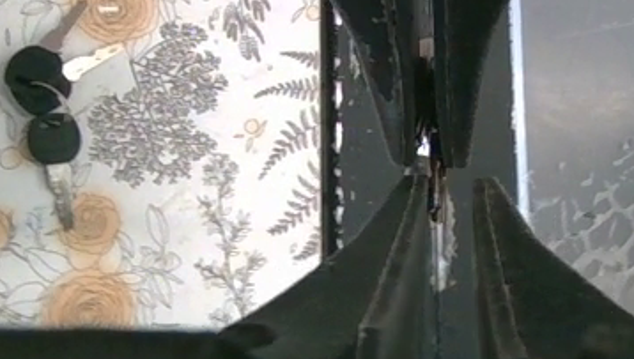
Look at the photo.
Judging by eye, point (383, 174) is 44cm from the camera.
Relative to the camera, point (167, 312) sits at a depth of 40cm.
From where the picture was taken, point (512, 96) is about 47cm away.
The range from the camera to point (626, 292) is 50cm.
Seen from the camera, point (162, 73) lies at a depth of 40cm.
